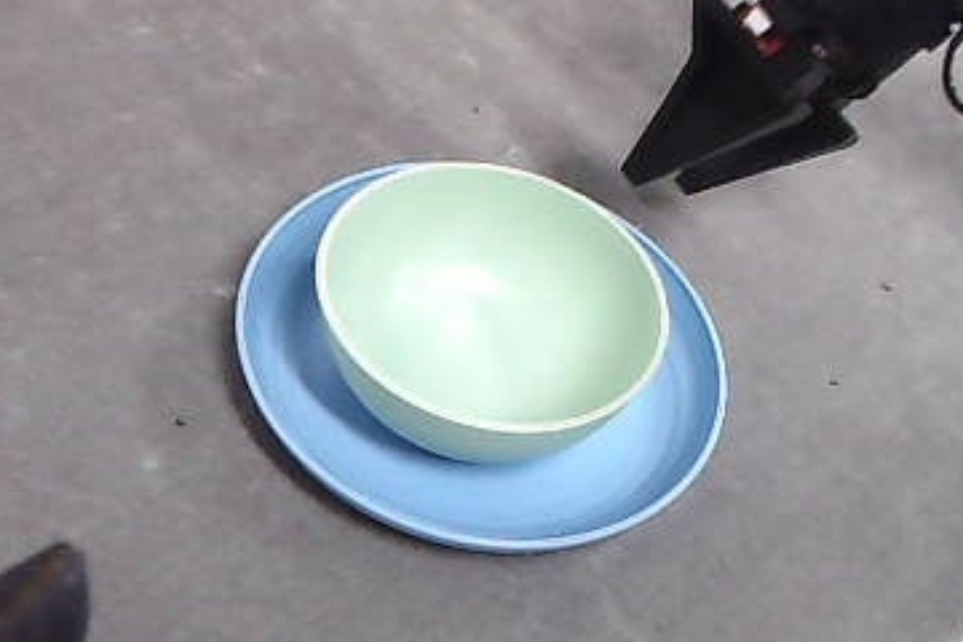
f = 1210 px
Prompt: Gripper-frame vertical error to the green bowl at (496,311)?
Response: The up/down offset of the green bowl at (496,311) from the tool axis, in the gripper's frame, is 4.8 inches down.

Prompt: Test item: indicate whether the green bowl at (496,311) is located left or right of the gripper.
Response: Should be left.

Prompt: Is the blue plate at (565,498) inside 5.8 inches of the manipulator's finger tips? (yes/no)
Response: no

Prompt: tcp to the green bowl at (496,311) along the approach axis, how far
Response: Estimated 14.8 inches.

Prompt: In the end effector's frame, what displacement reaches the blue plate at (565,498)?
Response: It's 0.3 inches right, 6.6 inches down and 11.8 inches forward in the gripper's frame.

